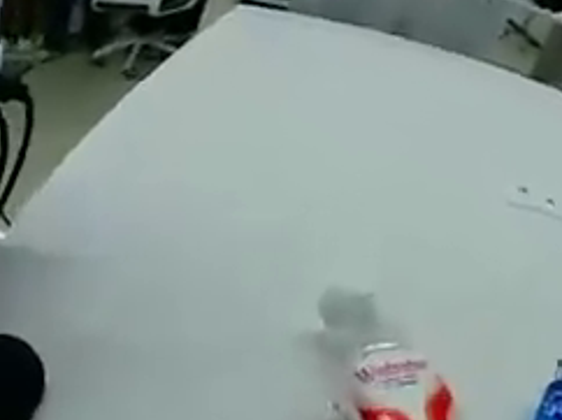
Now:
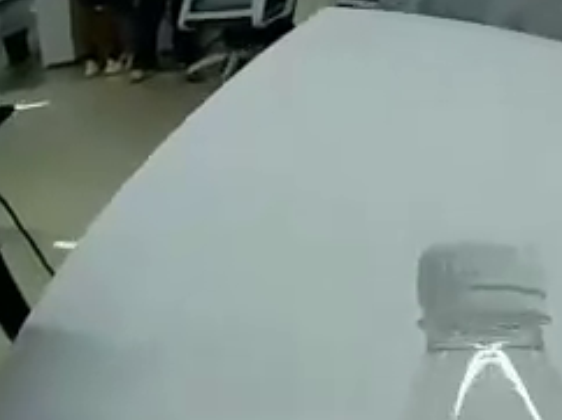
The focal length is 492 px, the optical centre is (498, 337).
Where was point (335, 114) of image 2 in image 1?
[248, 102]
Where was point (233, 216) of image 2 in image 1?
[170, 176]
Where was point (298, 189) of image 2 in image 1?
[220, 158]
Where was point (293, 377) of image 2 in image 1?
[220, 286]
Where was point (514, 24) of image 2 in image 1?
[405, 32]
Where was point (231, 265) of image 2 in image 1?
[170, 210]
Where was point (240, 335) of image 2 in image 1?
[179, 258]
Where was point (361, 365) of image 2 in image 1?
[269, 281]
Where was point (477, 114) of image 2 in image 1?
[363, 110]
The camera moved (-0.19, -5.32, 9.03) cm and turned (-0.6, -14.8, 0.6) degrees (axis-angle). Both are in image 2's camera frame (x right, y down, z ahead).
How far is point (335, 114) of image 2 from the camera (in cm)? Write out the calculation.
In image 1: (248, 102)
Lens distortion: too large to triangulate
Depth by eye ~ 40.7 cm
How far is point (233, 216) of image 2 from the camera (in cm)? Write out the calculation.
In image 1: (170, 176)
Lens distortion: too large to triangulate
Depth by eye ~ 28.6 cm
